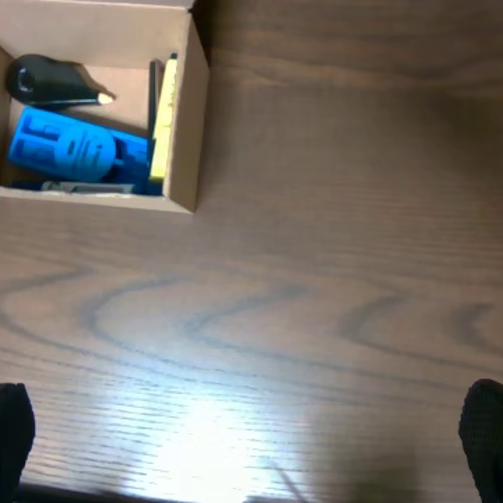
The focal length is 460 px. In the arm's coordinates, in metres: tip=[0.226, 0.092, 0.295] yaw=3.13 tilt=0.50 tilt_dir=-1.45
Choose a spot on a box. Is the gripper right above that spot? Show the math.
Box: pixel (109, 34)
Going straight down, the gripper lands at: (269, 313)
Offset right in the image ≈ -0.128 m
Offset up in the image ≈ 0.224 m
Image right, in the arm's axes = (cos(yaw), sin(yaw)) = (cos(3.13), sin(3.13)) = (-1.000, 0.012)
Image up, in the arm's axes = (-sin(yaw), cos(yaw)) = (-0.012, -1.000)
Move = offset right × image right + offset up × image up = -0.128 × (-1.000, 0.012) + 0.224 × (-0.012, -1.000) = (0.125, -0.226) m
Target = tip + move = (0.226, 0.092) + (0.125, -0.226) = (0.351, -0.134) m
Distance to move = √(0.125² + (-0.226)²) = 0.258 m
Lined up (within 0.02 m)? 0.258 ≥ 0.02, so no
